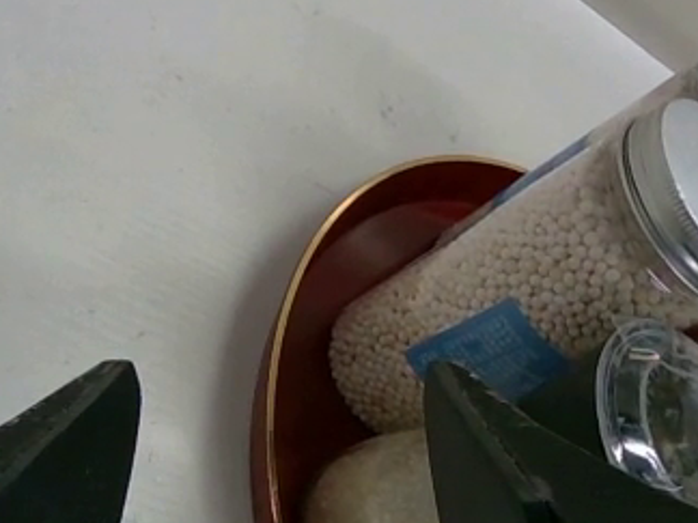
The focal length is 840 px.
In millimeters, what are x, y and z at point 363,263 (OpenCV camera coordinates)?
(5, 1, 347)

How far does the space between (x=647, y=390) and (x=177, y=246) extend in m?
0.172

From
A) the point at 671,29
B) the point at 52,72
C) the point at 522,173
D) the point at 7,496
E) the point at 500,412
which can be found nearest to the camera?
the point at 7,496

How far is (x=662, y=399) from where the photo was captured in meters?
0.197

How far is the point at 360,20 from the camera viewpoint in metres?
0.427

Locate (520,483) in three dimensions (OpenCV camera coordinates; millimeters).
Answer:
(18, 23, 89)

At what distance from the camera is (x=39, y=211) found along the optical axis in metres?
0.274

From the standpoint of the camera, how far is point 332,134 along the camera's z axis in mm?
378

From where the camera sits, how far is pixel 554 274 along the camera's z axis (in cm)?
23.7

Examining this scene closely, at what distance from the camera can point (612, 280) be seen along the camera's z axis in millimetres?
226

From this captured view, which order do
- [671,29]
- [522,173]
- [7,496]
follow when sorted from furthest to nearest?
[671,29] → [522,173] → [7,496]

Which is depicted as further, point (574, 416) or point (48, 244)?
point (48, 244)

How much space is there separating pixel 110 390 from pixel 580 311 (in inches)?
5.78

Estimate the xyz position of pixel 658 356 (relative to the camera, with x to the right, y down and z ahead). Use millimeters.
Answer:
(74, 23, 205)

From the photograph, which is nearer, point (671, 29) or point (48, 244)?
point (48, 244)

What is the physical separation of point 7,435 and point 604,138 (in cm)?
18.4

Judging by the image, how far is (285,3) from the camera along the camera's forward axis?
39.8 cm

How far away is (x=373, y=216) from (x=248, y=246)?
0.063 m

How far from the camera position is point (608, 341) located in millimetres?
203

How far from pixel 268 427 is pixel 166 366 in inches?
1.69

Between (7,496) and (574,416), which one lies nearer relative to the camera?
(7,496)

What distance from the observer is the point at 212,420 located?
27.9 centimetres

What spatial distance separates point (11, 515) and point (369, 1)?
1.278 ft
